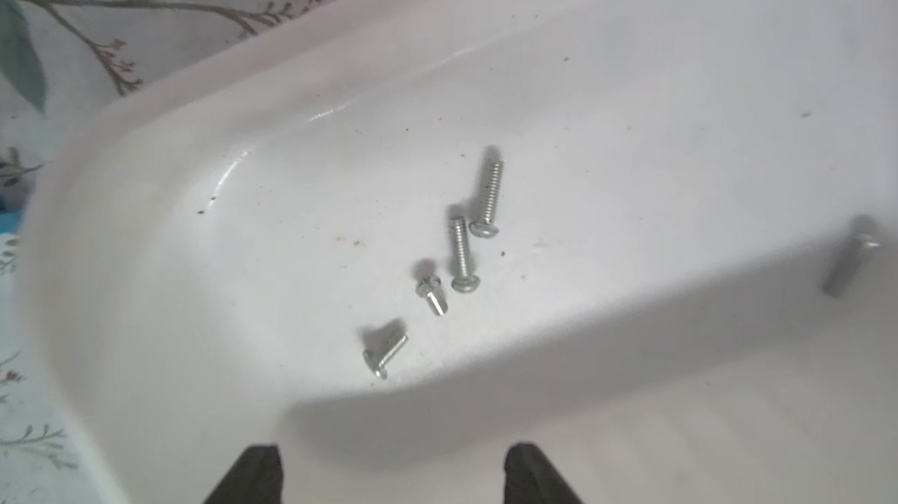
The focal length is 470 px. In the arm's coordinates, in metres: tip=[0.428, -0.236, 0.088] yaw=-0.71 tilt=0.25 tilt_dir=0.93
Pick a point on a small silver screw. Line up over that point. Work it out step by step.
Small silver screw: pixel (466, 282)
Where the gripper would land: (407, 317)
Error right in the picture: about 0.019 m
Error up in the picture: about 0.013 m
Picture right, in the arm's axes = (cos(yaw), sin(yaw)) = (cos(-0.71), sin(-0.71)) = (0.758, -0.652)
Picture up, in the arm's axes = (-sin(yaw), cos(yaw)) = (0.652, 0.758)
Move = error right * picture right + error up * picture up = 0.019 * (0.758, -0.652) + 0.013 * (0.652, 0.758) = (0.023, -0.003) m
New position = tip + move = (0.428, -0.236) + (0.023, -0.003) = (0.451, -0.239) m
Distance to move = sqrt(0.023^2 + (-0.003)^2) = 0.023 m
Already lined up (within 0.02 m)? 0.023 >= 0.02, so no
